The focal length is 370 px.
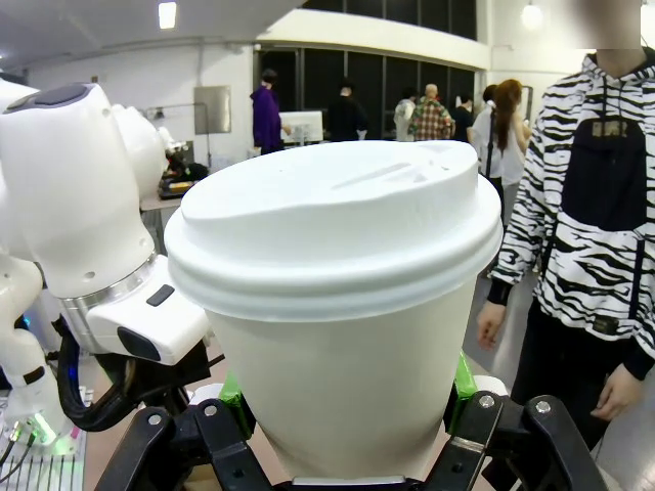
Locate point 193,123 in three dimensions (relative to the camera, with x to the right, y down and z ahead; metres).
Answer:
(-2.289, -2.227, 5.816)

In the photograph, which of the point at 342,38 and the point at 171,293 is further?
the point at 342,38

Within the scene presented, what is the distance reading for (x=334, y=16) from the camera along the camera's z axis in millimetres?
5740

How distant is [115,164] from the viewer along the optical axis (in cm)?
20.0

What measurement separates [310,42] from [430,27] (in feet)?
8.390

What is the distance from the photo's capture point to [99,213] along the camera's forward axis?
19.2cm

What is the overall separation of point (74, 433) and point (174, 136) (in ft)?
19.658

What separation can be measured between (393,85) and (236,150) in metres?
3.258

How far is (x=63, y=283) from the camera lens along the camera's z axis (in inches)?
7.75

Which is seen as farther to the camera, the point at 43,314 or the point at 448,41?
the point at 448,41

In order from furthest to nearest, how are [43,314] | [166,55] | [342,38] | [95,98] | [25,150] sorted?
[342,38] > [166,55] > [43,314] > [95,98] > [25,150]

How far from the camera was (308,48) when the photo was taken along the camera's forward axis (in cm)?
595.1

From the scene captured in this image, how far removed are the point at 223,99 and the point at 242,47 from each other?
3.292 feet

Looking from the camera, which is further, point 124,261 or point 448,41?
point 448,41

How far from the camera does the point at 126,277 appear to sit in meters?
0.219

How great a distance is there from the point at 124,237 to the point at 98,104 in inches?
3.44

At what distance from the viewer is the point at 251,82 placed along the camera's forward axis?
19.585 feet

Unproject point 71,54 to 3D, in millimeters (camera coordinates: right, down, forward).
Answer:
(-4127, -3197, 4326)

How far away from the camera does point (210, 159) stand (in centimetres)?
602.4

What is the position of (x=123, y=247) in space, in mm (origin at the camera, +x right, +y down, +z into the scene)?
(-132, -4, 216)

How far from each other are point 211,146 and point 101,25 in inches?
115.98

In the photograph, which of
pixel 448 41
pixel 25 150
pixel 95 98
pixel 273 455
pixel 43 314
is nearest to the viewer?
pixel 25 150

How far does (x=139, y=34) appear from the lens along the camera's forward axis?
428.6cm
